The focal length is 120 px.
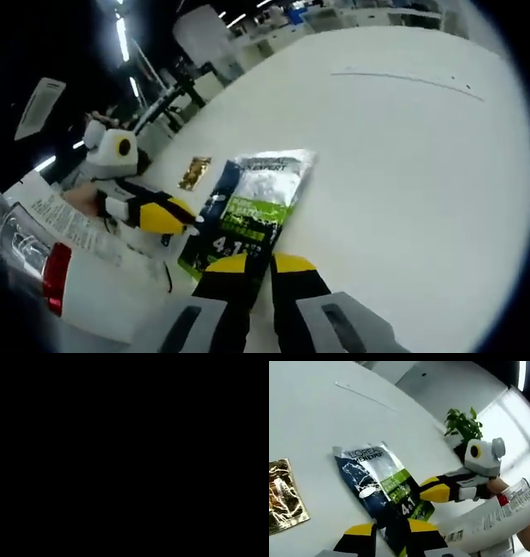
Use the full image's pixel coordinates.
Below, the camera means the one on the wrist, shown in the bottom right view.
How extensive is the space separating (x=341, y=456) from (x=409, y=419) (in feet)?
1.297

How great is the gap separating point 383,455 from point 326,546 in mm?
154

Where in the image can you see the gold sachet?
[271, 497]

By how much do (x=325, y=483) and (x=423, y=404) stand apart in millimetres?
2980

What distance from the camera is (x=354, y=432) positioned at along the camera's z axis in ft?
0.620

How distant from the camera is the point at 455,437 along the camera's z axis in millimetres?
860

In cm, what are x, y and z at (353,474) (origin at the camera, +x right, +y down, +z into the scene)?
(-5.4, 1.8, 13.8)

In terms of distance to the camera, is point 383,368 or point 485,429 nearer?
point 485,429

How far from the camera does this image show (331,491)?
108mm

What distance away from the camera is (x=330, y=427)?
6.21 inches

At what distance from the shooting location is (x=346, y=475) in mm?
131

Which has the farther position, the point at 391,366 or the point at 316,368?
the point at 391,366

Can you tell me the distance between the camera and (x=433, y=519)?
0.670 ft

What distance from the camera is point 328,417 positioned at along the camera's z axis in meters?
0.166

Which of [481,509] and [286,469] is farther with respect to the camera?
[481,509]

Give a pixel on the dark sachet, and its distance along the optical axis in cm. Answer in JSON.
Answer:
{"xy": [381, 488], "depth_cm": 15.6}

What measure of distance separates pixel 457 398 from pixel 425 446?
249.1 centimetres

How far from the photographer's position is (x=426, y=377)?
2.609 metres

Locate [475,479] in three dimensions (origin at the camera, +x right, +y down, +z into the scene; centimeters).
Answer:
(14.1, 3.6, 19.5)
